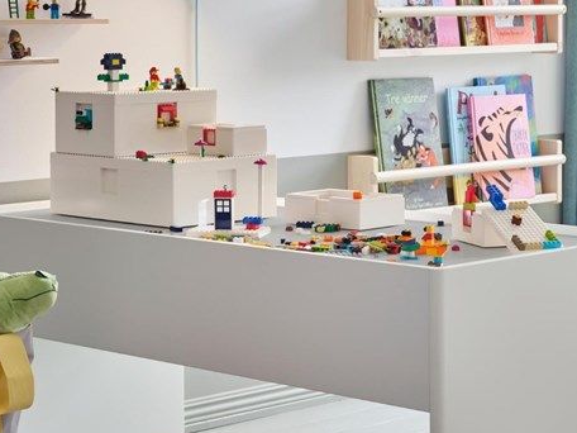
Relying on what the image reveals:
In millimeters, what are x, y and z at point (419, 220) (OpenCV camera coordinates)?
(266, 9, 3012)

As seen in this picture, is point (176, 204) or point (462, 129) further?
point (462, 129)

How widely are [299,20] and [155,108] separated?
2.38ft

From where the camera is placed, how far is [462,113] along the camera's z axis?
4.01 m

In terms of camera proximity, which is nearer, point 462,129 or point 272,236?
point 272,236

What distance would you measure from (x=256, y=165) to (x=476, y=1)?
1.22 m

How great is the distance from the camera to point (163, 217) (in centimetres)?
290

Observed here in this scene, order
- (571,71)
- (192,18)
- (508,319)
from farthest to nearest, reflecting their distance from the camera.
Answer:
(571,71) > (192,18) > (508,319)

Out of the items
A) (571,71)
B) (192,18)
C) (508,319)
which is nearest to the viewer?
(508,319)

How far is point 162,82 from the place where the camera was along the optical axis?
3386mm

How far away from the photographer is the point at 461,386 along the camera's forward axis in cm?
234

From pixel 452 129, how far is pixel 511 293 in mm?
1618

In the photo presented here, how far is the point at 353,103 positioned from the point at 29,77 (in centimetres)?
93

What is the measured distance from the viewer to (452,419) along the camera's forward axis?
2.33m

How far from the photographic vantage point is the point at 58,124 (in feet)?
10.2

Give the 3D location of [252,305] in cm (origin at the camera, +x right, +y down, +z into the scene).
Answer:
(-6, 16, 261)

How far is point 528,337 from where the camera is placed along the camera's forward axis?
2.44 metres

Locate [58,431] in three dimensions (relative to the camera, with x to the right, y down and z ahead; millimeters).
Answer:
(-513, 479, 3334)

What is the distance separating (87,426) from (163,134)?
74 cm

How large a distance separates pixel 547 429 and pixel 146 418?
1.27 meters

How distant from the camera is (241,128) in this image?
304 cm

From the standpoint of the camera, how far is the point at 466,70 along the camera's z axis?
4055mm
